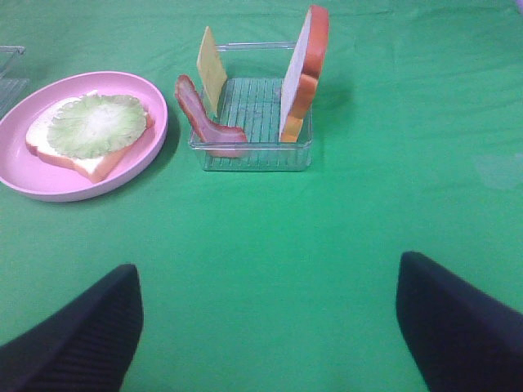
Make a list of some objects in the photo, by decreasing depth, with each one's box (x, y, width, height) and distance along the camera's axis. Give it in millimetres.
tan rectangular food slice: [197, 26, 30, 90]; 515 mm
pink plate: [0, 71, 168, 131]; 471 mm
white bread slice: [25, 97, 109, 86]; 453 mm
white bread slice: [279, 5, 50, 137]; 415 mm

